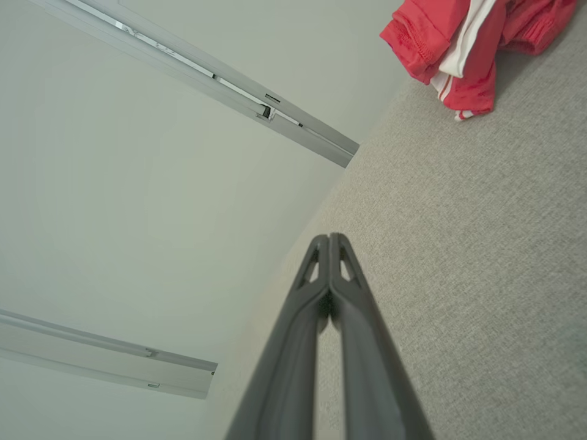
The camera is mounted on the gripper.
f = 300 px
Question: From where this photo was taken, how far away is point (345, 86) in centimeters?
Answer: 59.9

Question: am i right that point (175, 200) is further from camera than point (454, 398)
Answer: yep

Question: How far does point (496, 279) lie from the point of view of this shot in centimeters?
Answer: 16.2

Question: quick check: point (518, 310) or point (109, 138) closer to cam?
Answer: point (518, 310)

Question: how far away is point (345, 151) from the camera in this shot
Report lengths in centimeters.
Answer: 69.0

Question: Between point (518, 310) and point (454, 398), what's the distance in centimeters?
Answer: 6.1

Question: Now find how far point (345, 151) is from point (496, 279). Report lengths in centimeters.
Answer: 56.3

